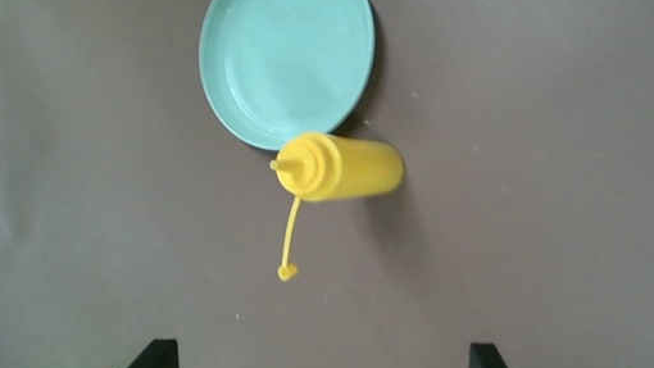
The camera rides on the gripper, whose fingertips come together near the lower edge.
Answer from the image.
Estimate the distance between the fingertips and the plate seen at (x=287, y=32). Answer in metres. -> approx 0.398 m
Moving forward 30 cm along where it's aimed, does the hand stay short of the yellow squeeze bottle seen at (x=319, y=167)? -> no
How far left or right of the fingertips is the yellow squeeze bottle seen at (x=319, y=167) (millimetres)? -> Approximately 14 mm left.
